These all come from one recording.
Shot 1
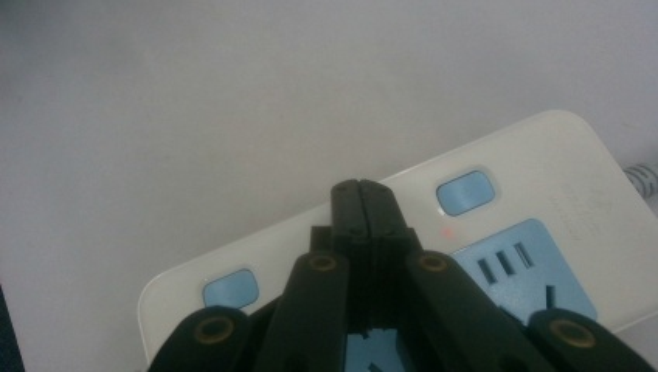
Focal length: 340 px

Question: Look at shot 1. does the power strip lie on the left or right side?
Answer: Right

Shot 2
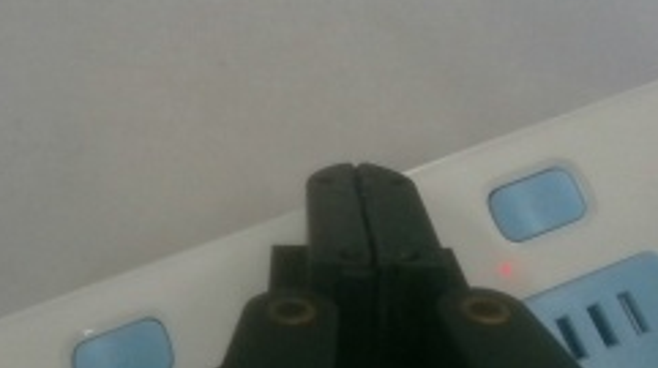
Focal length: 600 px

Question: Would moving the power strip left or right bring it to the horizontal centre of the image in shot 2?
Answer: Left

